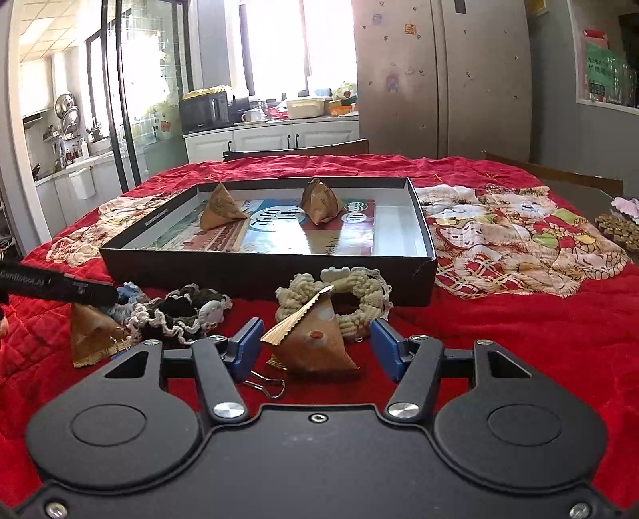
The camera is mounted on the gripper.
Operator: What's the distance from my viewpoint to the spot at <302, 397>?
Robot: Depth: 6.0in.
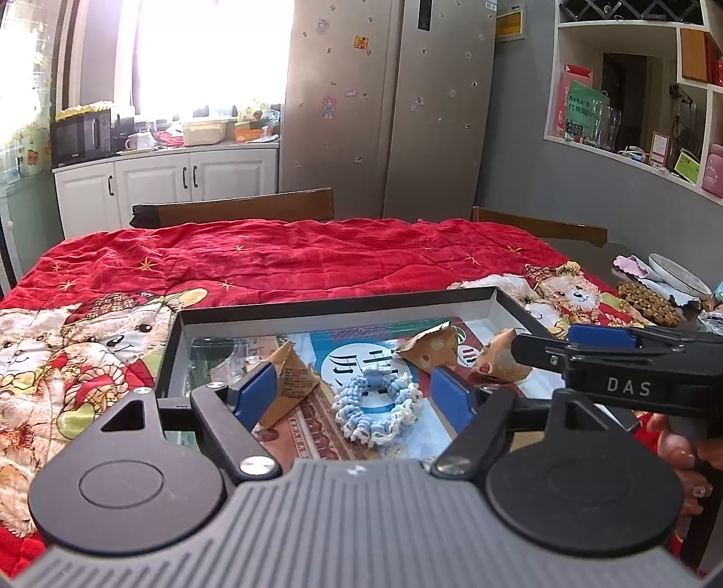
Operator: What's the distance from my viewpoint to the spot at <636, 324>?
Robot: Depth: 14.1in.
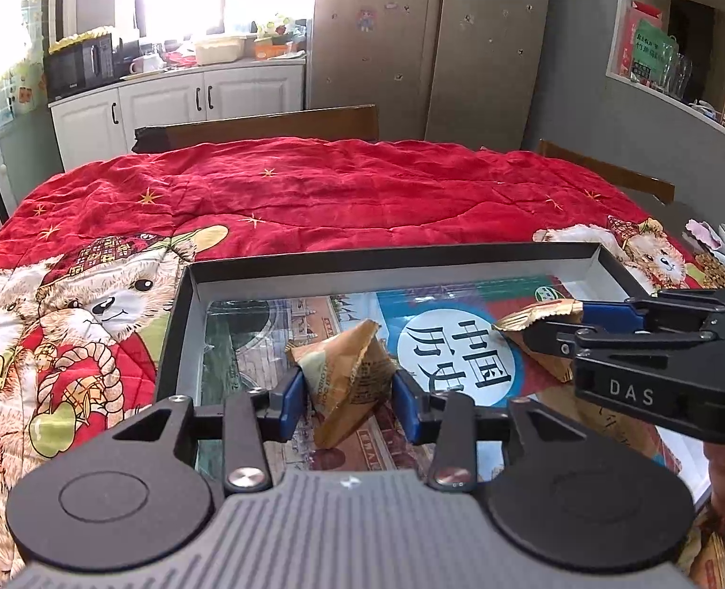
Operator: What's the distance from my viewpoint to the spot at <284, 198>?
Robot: Depth: 12.7in.
